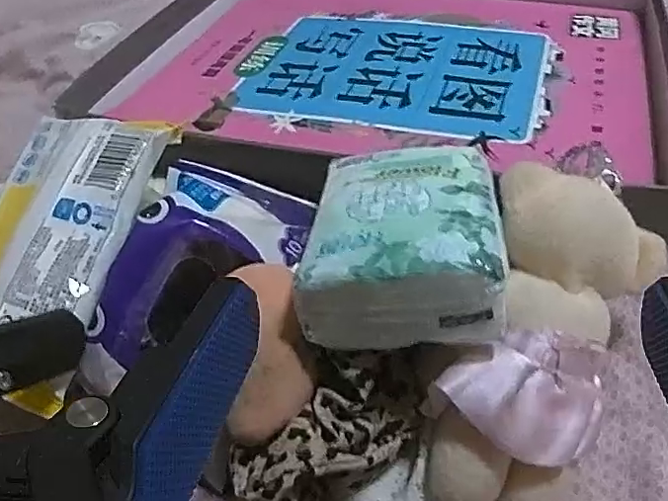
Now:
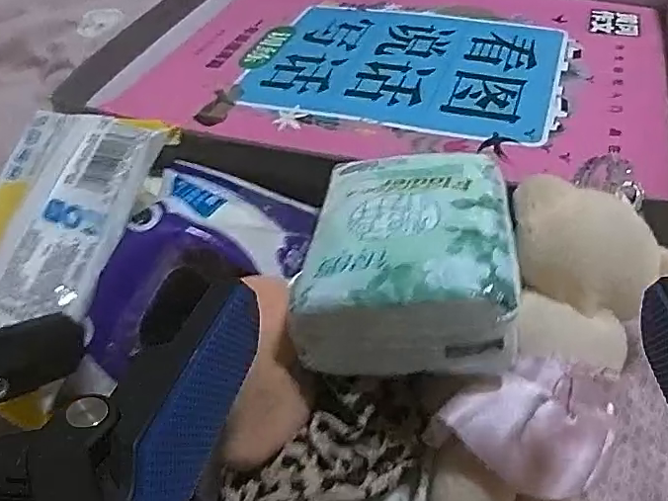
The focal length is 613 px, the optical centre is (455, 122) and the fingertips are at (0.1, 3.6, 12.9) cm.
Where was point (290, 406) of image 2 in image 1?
[295, 381]
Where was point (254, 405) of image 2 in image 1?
[261, 382]
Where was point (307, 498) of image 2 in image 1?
[313, 467]
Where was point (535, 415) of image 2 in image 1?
[525, 384]
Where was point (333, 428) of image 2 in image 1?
[335, 402]
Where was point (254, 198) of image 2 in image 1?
[255, 193]
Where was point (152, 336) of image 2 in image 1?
[159, 328]
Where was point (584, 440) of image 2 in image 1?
[572, 409]
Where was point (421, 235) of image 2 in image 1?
[415, 216]
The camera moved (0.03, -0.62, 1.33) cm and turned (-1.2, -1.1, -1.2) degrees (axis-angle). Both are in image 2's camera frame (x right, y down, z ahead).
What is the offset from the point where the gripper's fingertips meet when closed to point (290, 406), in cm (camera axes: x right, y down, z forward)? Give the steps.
Same point in image 1: (295, 381)
Lens distortion: too large to triangulate
Depth ≈ 13.9 cm
Right of the camera ≈ -4.2 cm
Down from the camera ≈ 7.2 cm
Offset = (right, down, depth) - fingertips = (-4.2, 7.2, 13.9) - (0.1, 3.6, 12.9) = (-4.3, 3.6, 1.0) cm
Between the fingers? no
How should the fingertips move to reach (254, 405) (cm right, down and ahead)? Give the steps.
Same point in image 1: (261, 382)
Lens distortion: too large to triangulate
Depth ≈ 13.5 cm
Right of the camera ≈ -5.0 cm
Down from the camera ≈ 7.0 cm
Offset = (right, down, depth) - fingertips = (-5.0, 7.0, 13.5) - (0.1, 3.6, 12.9) = (-5.1, 3.4, 0.6) cm
Between the fingers? no
